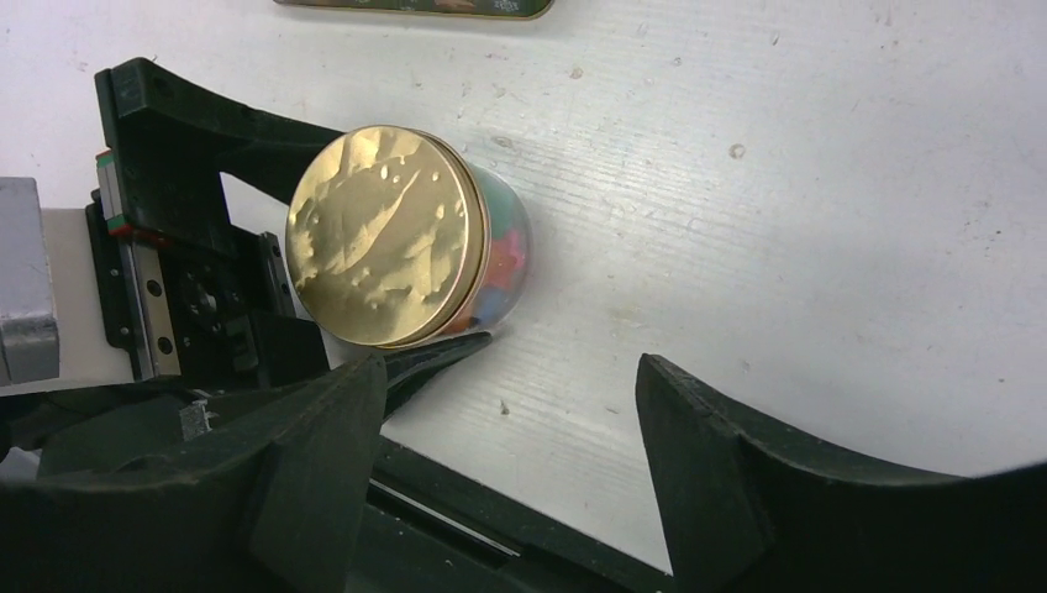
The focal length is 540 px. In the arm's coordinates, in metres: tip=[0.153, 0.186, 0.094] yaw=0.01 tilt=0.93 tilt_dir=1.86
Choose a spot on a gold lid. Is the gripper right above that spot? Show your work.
Gold lid: pixel (387, 216)
Spot straight below the gripper: (585, 339)
Gap right in the picture ≈ -0.058 m
Gap up in the picture ≈ 0.048 m
Picture right, in the arm's axes = (cos(yaw), sin(yaw)) = (cos(0.01), sin(0.01)) = (1.000, 0.010)
Picture up, in the arm's axes = (-sin(yaw), cos(yaw)) = (-0.010, 1.000)
Move = gap right × picture right + gap up × picture up = -0.058 × (1.000, 0.010) + 0.048 × (-0.010, 1.000) = (-0.058, 0.047) m
Goal = tip + move = (0.153, 0.186) + (-0.058, 0.047) = (0.095, 0.233) m
Distance to move = √((-0.058)² + 0.047²) = 0.075 m
Lined up (within 0.02 m)? 0.075 ≥ 0.02, so no
